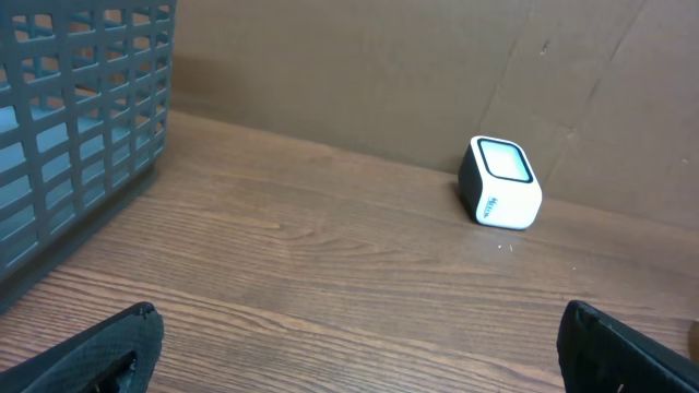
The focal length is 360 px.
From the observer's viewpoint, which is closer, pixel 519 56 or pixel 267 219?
pixel 267 219

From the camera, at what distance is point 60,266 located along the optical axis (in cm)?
28.9

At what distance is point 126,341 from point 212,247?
0.913 ft

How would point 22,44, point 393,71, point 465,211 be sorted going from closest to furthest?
1. point 22,44
2. point 465,211
3. point 393,71

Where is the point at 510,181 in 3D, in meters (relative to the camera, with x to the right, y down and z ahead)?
(0.211, -0.021, 0.470)

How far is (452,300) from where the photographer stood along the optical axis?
346 millimetres

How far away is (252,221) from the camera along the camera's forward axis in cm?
39.3

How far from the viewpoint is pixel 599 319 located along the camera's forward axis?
8.0 centimetres

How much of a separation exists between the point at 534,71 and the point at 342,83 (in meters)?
0.297

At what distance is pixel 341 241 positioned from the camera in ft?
1.290

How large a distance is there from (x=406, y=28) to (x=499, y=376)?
1.536 ft

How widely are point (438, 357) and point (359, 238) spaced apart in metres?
0.157

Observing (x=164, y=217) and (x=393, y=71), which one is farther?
(x=393, y=71)

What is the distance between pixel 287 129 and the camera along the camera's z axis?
63.3cm

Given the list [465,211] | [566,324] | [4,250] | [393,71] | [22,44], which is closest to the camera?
[566,324]

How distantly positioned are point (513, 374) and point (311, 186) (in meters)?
0.318

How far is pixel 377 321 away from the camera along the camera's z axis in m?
0.306

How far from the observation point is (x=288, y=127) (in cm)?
63.0

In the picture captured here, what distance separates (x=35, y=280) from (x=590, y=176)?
2.425 feet

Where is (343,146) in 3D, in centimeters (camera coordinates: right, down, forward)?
(-1.5, -9.1, 63.4)

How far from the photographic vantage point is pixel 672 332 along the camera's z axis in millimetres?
368

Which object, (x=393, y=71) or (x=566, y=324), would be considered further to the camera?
(x=393, y=71)

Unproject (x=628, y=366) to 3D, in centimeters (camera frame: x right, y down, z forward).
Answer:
(5.6, 3.4, 7.2)
